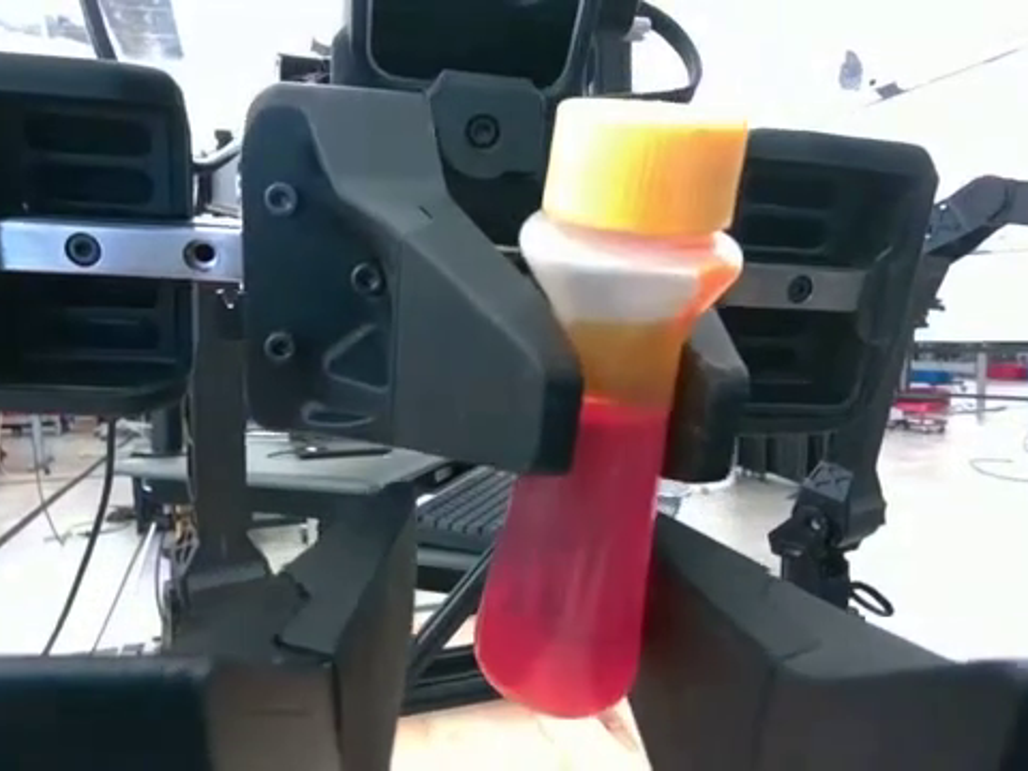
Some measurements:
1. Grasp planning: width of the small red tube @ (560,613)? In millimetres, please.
16 mm
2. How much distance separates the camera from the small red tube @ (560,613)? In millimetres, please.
73 mm
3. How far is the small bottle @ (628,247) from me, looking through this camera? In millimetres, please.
61 mm
